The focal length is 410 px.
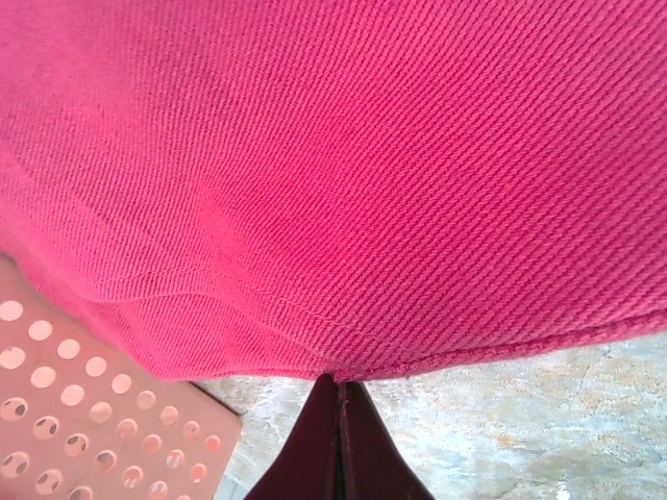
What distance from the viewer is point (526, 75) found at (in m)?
0.075

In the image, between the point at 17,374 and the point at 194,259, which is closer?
the point at 194,259

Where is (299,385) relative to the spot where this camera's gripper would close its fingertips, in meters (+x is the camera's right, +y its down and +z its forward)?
(-0.017, 0.030, 0.100)

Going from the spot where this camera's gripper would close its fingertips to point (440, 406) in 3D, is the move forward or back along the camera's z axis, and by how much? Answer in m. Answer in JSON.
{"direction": "forward", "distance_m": 0.074}

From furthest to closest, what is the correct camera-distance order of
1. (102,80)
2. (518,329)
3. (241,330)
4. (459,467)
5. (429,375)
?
(459,467)
(429,375)
(241,330)
(102,80)
(518,329)

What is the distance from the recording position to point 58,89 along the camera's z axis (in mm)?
108

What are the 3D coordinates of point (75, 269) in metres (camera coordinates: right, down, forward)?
(-0.081, 0.005, 0.128)

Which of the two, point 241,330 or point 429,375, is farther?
point 429,375

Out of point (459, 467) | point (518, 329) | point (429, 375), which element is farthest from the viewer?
point (459, 467)

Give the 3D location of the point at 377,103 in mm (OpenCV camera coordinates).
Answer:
(10, -32, 86)

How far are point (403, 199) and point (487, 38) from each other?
0.034 metres

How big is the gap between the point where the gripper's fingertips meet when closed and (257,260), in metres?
0.038

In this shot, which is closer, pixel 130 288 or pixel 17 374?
pixel 130 288

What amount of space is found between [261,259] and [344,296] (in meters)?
0.025

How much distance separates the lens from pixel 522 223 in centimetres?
8.1

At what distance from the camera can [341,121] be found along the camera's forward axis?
9.0cm

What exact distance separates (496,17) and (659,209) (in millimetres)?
46

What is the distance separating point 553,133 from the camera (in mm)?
77

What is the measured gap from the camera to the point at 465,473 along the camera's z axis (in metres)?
0.204

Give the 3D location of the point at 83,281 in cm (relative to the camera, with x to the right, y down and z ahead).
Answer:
(-7.9, 0.9, 12.9)

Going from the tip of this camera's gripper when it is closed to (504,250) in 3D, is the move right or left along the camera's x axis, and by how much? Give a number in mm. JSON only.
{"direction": "right", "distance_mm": 33}

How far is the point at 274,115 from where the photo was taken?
94 mm

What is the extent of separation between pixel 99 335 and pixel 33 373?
30mm

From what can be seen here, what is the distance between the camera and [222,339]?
132 mm

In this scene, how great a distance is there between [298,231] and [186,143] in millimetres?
37

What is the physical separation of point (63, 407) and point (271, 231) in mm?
152

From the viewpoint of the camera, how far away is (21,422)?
0.556 feet
